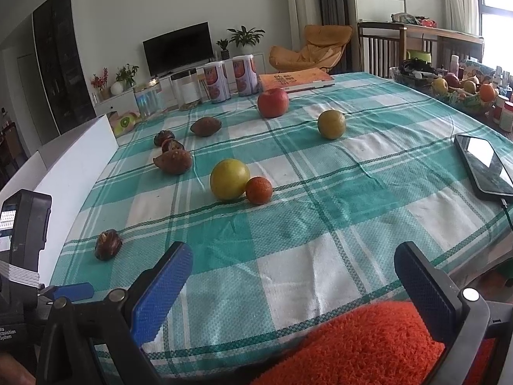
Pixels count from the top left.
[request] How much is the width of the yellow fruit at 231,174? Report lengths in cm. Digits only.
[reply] 4.6
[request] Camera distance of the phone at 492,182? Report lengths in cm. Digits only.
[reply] 24.0
